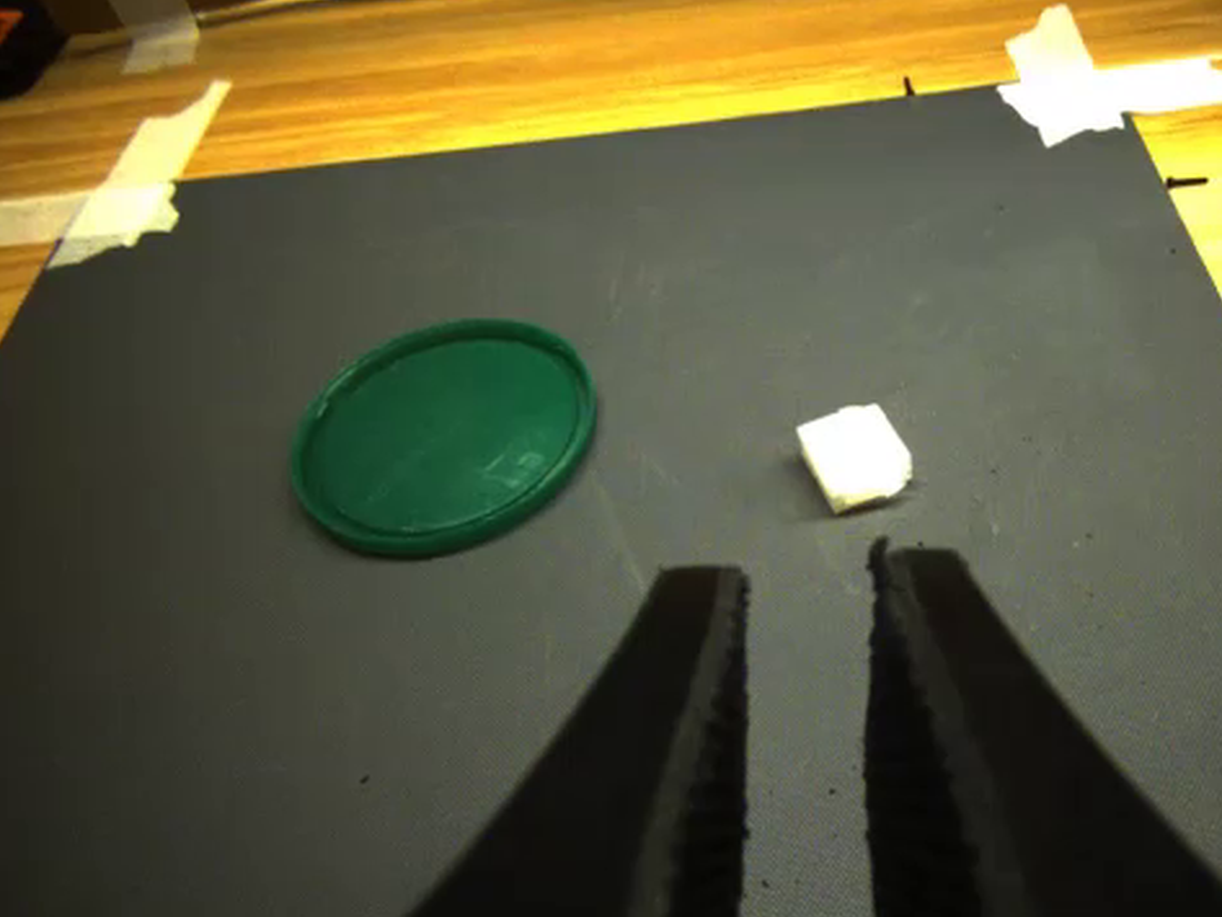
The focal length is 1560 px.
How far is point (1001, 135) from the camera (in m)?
0.462
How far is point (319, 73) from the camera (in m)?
0.538
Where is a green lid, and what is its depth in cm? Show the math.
Position in the image: (455, 427)
Opposite edges: (305, 506), (583, 367)
Span in the image = √((583 - 305)² + (506 - 367)²) = 311 px
Actual span ≈ 7.4 cm
Distance = focal length · actual span / span in the image = 1560 · 7.4 / 311 = 37.1 cm
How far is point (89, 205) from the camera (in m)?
0.487
